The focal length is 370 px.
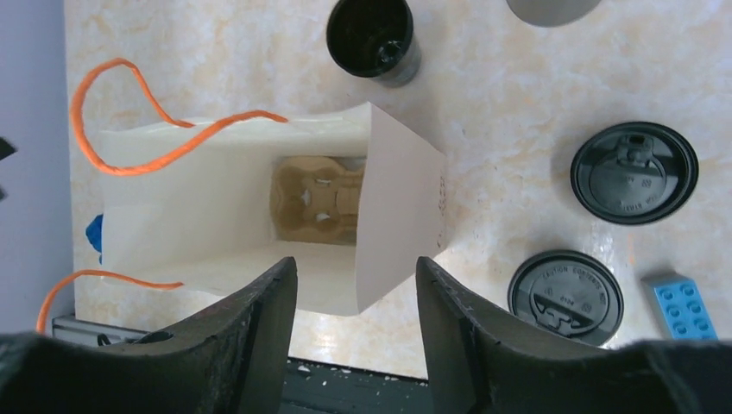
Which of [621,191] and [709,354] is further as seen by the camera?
[621,191]

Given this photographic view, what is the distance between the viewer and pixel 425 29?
45.1 centimetres

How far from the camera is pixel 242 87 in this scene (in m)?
0.550

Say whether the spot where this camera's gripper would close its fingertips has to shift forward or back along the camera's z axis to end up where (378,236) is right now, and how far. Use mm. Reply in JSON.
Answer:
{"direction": "forward", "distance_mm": 75}

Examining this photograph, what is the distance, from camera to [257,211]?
1.461ft

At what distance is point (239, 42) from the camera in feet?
1.805

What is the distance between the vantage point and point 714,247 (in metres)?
0.356

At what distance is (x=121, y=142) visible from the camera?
0.904 ft

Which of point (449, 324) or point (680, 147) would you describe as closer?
point (449, 324)

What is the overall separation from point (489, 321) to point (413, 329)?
40.5 centimetres

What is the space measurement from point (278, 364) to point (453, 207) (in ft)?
1.190

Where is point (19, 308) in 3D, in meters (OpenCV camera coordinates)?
(-0.645, 0.184, 0.686)

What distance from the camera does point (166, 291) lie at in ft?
2.037

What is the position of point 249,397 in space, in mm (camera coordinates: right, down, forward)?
(-25, 41, 80)

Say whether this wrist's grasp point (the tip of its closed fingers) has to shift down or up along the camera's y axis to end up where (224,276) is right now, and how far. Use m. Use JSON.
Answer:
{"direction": "down", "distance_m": 0.035}

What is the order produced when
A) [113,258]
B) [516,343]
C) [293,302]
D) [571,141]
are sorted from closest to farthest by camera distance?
1. [516,343]
2. [293,302]
3. [113,258]
4. [571,141]

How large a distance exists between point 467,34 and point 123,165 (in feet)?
1.244

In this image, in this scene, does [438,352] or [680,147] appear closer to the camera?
[438,352]

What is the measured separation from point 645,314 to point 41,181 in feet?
3.215

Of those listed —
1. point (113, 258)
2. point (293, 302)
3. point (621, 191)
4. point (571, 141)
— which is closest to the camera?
point (293, 302)

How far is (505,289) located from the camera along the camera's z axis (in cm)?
42.6

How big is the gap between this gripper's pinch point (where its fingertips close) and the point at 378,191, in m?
0.077

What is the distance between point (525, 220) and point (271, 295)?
37.6 cm

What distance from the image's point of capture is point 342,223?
1.549 ft

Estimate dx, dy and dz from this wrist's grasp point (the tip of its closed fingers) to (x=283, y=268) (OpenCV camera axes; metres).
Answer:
(-0.024, -0.001, -0.024)

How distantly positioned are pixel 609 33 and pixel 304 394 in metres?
0.577

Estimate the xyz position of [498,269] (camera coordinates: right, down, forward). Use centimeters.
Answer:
(15.2, 6.9, 42.8)
